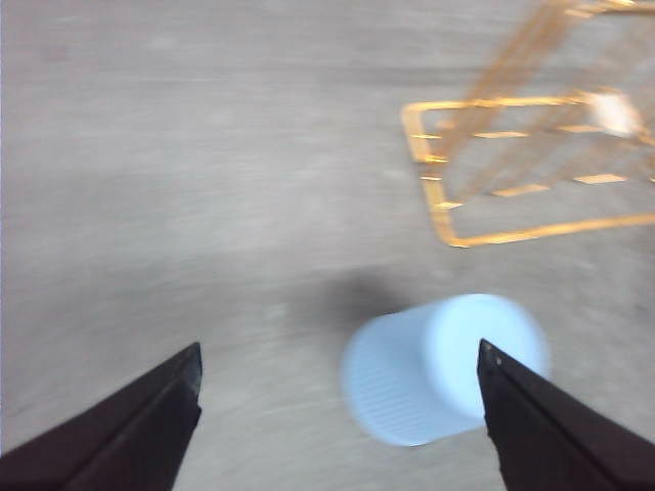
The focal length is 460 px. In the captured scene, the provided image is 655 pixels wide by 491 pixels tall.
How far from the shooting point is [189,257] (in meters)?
0.315

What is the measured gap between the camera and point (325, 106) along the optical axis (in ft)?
1.261

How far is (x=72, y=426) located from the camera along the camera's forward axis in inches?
3.31

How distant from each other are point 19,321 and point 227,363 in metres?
0.125

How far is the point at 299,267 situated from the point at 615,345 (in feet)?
0.821

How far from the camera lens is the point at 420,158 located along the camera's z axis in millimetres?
383

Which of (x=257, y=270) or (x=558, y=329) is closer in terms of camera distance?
(x=257, y=270)

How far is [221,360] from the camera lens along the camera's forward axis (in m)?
0.295

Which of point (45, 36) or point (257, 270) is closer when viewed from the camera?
point (257, 270)

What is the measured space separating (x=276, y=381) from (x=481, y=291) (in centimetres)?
16.6

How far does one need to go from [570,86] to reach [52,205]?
456mm

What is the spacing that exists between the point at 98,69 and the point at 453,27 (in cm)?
31.7

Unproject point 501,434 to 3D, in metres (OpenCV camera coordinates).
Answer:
(0.037, 0.044, 0.108)

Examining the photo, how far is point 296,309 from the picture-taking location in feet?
1.042

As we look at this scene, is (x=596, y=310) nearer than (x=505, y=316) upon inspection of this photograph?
No

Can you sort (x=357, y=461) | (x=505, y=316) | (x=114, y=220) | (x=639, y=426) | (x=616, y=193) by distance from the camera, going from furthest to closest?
(x=616, y=193) > (x=639, y=426) > (x=114, y=220) > (x=357, y=461) > (x=505, y=316)

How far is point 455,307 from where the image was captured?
221 mm

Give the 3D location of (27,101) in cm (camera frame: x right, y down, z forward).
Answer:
(-22.2, -10.2, 33.1)

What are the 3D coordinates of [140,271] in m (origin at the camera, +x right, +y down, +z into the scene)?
(-0.131, 0.017, 0.305)

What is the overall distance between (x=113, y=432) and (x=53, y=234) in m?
0.265

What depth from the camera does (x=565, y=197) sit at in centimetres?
40.2

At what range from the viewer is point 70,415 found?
26.7cm

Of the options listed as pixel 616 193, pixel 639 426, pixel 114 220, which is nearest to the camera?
pixel 114 220
